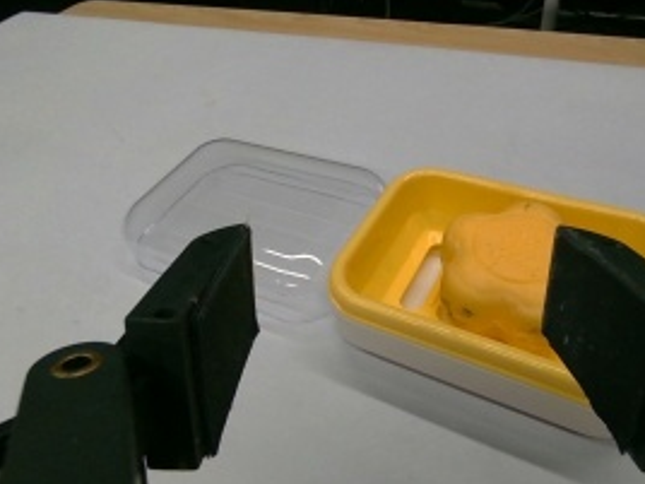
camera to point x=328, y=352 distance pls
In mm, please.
229

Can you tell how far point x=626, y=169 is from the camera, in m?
0.282

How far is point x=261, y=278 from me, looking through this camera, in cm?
26.8

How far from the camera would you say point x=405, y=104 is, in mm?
362

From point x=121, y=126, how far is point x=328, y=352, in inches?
10.4

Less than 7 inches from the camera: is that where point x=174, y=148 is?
Nope.

